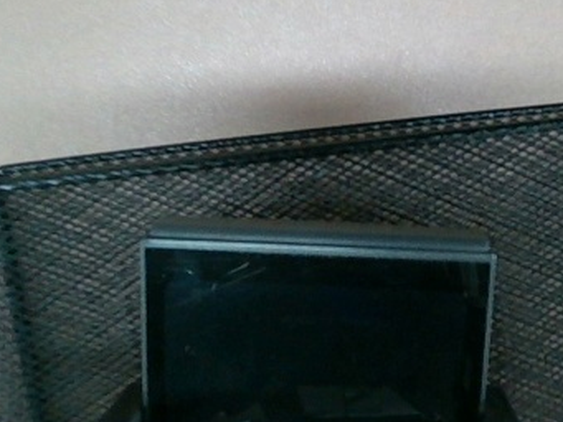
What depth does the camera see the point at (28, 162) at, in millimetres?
Maybe 242 millimetres.

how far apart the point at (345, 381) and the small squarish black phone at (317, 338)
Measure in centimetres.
I'd say 1.1 centimetres.

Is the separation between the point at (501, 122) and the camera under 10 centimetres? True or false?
false

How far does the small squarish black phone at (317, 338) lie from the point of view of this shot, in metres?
Depth: 0.135 metres.

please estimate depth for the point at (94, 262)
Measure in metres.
I'd estimate 0.249 metres.

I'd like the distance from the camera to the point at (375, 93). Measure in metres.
About 0.235 metres from the camera.

